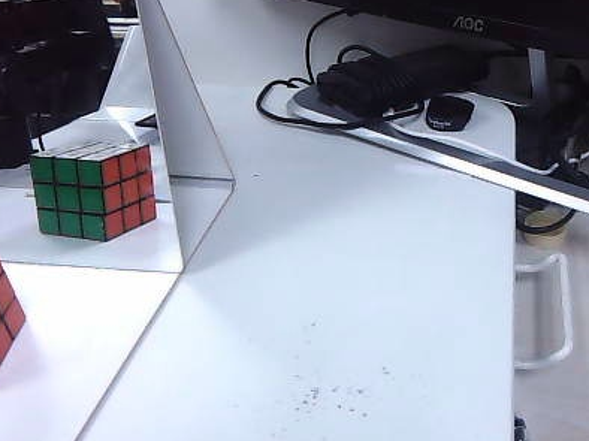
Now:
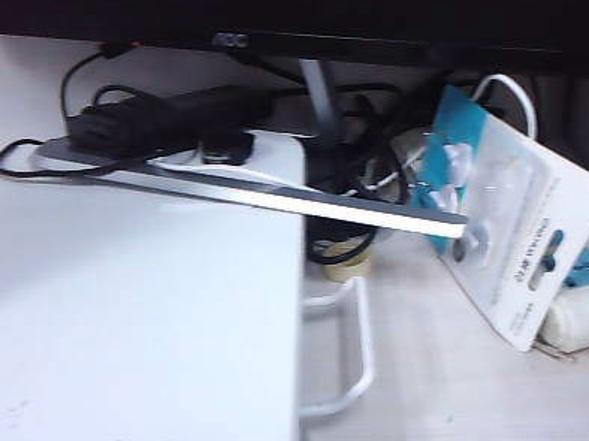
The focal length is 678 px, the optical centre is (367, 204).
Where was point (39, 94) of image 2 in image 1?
[288, 38]
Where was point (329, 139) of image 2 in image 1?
[541, 113]
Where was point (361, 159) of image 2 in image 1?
[567, 133]
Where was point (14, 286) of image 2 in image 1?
[291, 224]
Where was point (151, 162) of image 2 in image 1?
[388, 123]
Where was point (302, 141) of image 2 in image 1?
[514, 109]
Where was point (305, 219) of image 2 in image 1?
[517, 194]
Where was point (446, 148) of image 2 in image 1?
out of view
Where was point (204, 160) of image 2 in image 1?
[429, 124]
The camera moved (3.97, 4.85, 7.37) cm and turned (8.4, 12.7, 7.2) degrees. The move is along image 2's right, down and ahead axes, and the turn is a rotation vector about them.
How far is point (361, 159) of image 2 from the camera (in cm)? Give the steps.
Same point in image 1: (567, 133)
Lens distortion: small
Without the rotation = (567, 133) rotated by (-8.4, -12.7, -7.2) degrees = (407, 219)
Disparity in y = 219 - 159 = 60 px
Pixels from centre = 219 - 204 = 15 px
Depth = (focal length * move down - pixels from centre * move ahead) / disparity = (678 * 4.85 - 15 * 7.37) / 60 = (3288.3 - 110.55) / 60 = 3177.75 / 60 = 53.0 cm
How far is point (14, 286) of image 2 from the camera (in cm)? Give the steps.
Same point in image 1: (291, 224)
Lens distortion: small
Without the rotation = (291, 224) rotated by (-8.4, -12.7, -7.2) degrees = (140, 348)
Disparity in x = 140 - 14 = 126 px
Pixels from centre = 140 - 367 = -227 px
Depth = (focal length * move right - pixels from centre * move ahead) / disparity = (678 * 3.97 - (-227) * 7.37) / 126 = (2691.66 - (-1672.99)) / 126 = 4364.65 / 126 = 34.6 cm
